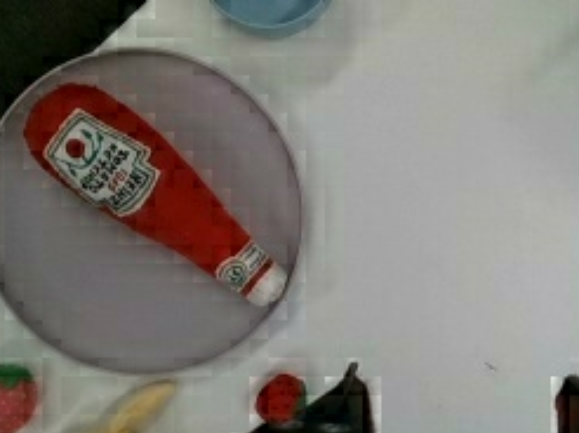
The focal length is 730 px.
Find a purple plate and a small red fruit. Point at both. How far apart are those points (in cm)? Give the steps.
Purple plate: at (41, 292), depth ≈ 57.3 cm
Small red fruit: at (281, 396), depth ≈ 57.7 cm
Offset in the image plane ≈ 20.4 cm
Depth offset = 57.7 - 57.3 = 0.4 cm
Distance = √(offset in the image plane² + depth offset²) = √(20.4² + 0.4²) = 20.4 cm
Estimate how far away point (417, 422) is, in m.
0.590
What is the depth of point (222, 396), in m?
0.588
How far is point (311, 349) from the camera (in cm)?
58.9
